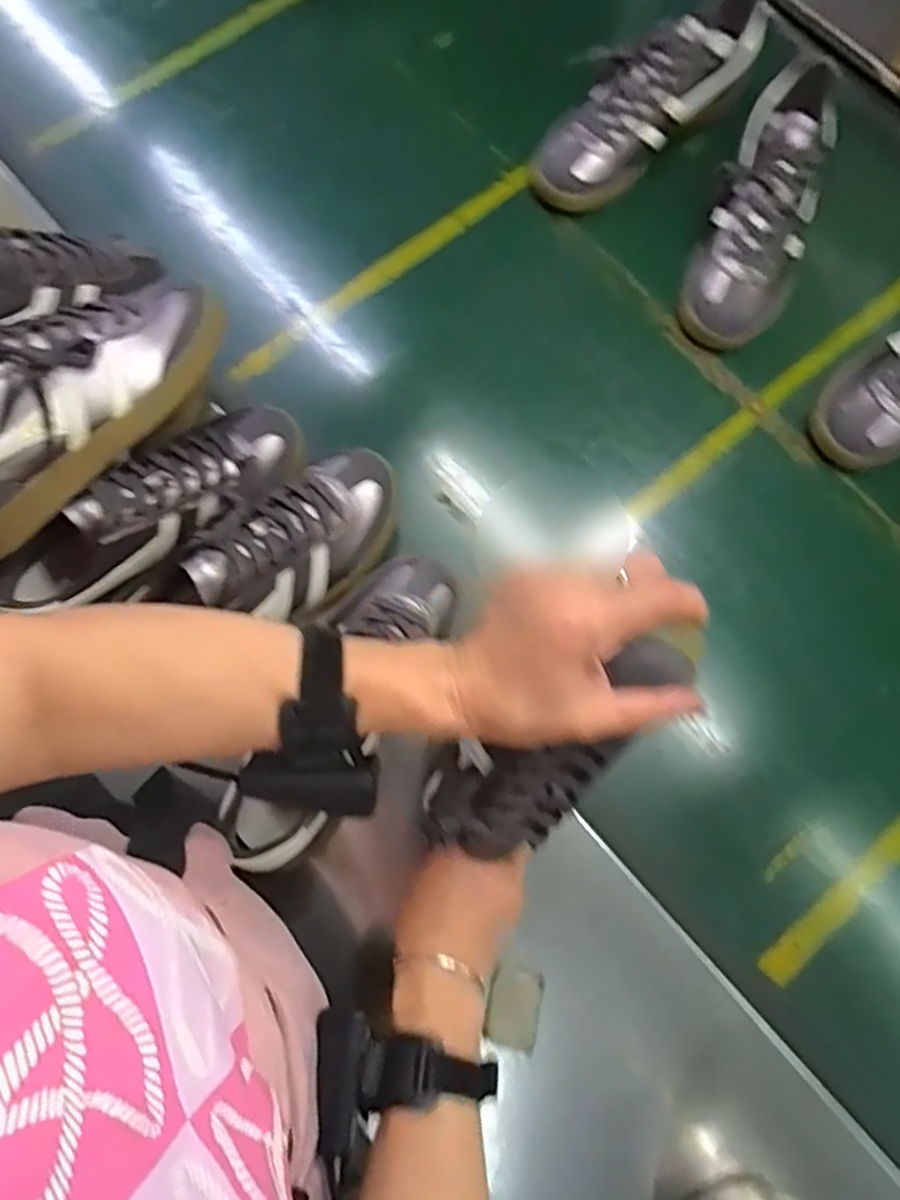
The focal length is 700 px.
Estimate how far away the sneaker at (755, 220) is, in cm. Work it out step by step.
Opposite edges: (825, 62), (711, 349)
Physical size across the view ~ 30.5 cm
Apparent size = sqrt((825 - 711)**2 + (349 - 62)**2) = 309 px
Depth = focal length * physical size / apparent size = 700 * 30.5 / 309 = 69.1 cm
